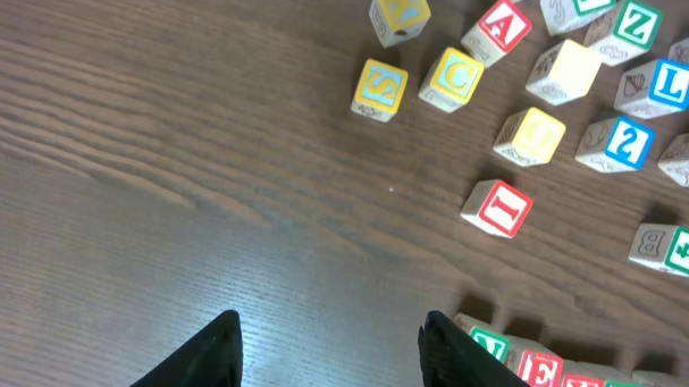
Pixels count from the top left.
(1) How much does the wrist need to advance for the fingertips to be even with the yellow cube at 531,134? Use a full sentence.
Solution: In the pointing direction, the distance still to close between the jaws and the yellow cube at 531,134 is 0.177 m.
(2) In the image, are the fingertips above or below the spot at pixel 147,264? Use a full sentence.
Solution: The fingertips appear below the spot at pixel 147,264 in the image.
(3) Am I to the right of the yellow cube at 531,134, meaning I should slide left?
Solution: nope
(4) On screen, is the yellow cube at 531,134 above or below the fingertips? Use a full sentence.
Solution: In the photo, the yellow cube at 531,134 is above the fingertips.
